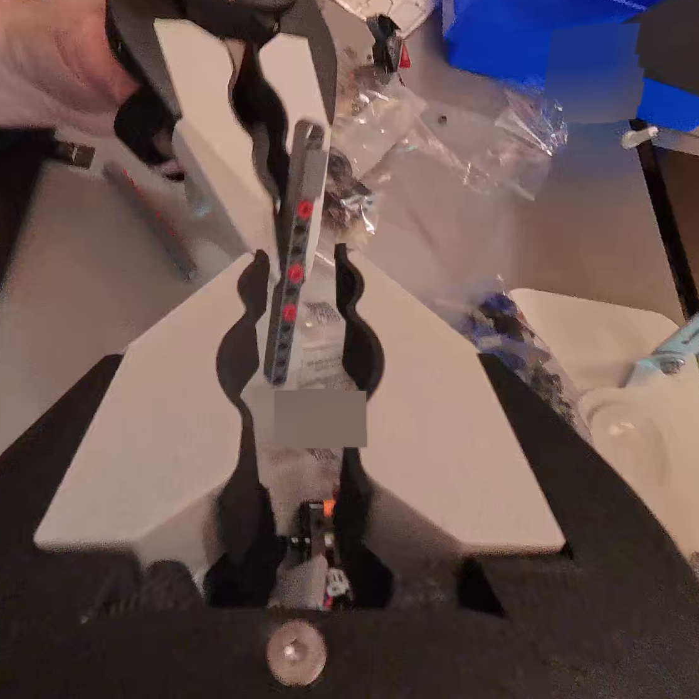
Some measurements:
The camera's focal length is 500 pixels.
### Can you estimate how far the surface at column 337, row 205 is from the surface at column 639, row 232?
About 28.1 cm apart.

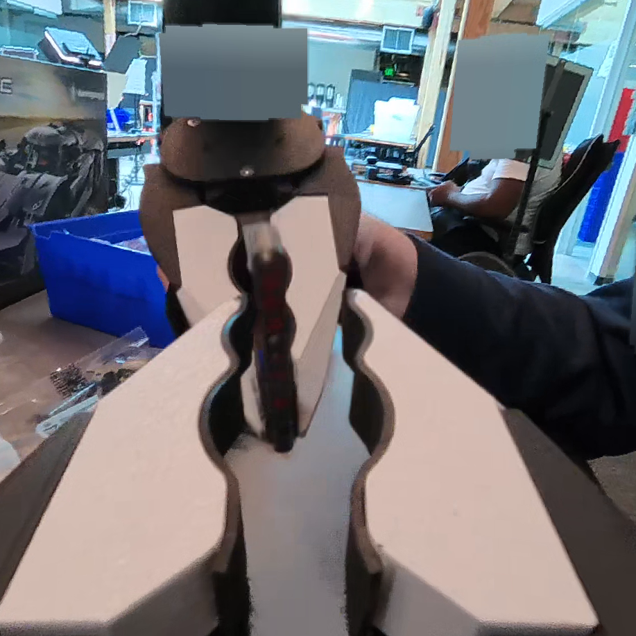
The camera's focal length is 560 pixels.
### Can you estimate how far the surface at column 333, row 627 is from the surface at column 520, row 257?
About 207.0 cm apart.

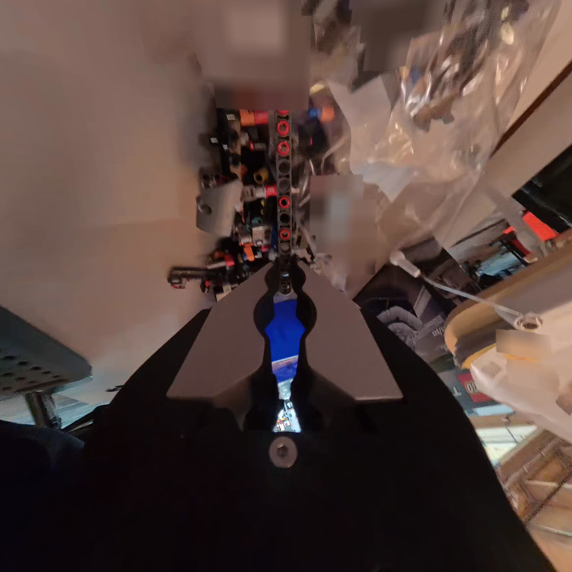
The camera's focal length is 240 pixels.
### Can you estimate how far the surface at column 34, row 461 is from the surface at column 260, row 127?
About 29.5 cm apart.

